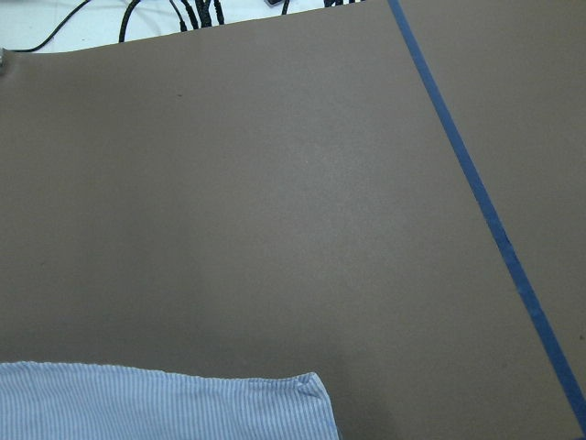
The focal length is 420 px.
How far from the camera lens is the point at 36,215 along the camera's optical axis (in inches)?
12.67

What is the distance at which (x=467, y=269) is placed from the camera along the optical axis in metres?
0.29

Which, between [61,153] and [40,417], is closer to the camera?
[40,417]

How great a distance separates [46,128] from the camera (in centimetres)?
35.9

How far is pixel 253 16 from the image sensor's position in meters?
0.57

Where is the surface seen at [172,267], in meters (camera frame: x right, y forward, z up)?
(-0.086, 0.301, -0.034)

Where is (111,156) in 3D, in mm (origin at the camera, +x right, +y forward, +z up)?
(-149, 345, 51)

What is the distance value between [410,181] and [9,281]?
11.88 inches

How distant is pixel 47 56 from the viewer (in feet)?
1.30

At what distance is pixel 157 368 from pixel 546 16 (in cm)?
45.8

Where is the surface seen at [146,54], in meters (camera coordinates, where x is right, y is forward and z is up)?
(-0.138, 0.396, 0.153)

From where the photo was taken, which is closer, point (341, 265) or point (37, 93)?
point (341, 265)

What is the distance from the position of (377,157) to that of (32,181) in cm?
27.5

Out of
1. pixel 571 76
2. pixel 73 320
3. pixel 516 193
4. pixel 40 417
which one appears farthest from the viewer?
pixel 571 76

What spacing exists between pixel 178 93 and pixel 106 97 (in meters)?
0.06

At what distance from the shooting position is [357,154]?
0.34m

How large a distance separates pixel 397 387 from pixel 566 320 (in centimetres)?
12.1

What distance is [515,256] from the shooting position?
297 millimetres

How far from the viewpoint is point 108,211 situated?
322 mm

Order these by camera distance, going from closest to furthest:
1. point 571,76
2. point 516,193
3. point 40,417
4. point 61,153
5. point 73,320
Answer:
point 40,417, point 73,320, point 516,193, point 61,153, point 571,76

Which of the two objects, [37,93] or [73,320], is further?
[37,93]

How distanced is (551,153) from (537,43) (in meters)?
0.12

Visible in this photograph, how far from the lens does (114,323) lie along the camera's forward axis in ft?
0.93
